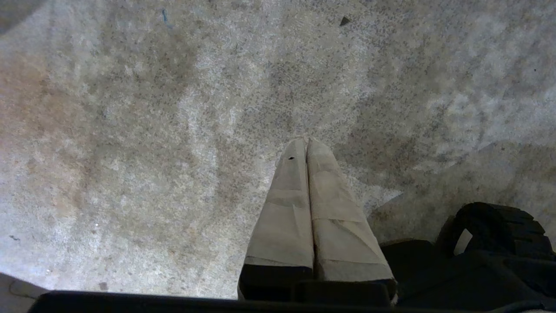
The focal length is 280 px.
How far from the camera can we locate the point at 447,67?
0.40 m

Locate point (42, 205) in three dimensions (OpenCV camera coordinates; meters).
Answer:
(-0.434, 0.082, 0.518)

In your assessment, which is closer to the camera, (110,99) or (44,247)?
(110,99)

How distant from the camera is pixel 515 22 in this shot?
1.243 ft

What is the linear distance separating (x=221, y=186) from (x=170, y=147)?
0.10m

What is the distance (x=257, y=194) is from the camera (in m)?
0.49

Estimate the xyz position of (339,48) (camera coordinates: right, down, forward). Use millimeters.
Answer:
(88, -161, 400)

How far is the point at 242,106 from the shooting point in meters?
0.43

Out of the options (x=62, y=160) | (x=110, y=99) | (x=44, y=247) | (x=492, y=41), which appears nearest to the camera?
(x=492, y=41)

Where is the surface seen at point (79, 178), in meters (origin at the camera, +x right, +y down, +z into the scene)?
(-0.348, 0.030, 0.492)

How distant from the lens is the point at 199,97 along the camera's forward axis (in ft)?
1.42

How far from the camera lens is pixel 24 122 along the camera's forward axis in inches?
18.18

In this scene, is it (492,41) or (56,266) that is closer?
(492,41)

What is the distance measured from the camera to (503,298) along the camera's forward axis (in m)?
0.26

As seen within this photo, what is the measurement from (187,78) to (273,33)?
144 mm

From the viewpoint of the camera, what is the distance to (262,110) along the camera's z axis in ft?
1.43

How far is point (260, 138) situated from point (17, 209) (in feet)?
1.57

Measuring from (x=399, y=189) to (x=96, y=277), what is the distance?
608mm

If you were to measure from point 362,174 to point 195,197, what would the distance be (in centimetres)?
29.0

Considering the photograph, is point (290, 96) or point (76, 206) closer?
point (290, 96)

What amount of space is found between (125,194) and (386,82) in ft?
1.54

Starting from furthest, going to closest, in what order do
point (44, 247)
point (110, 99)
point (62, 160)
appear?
1. point (44, 247)
2. point (62, 160)
3. point (110, 99)

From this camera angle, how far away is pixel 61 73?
430mm
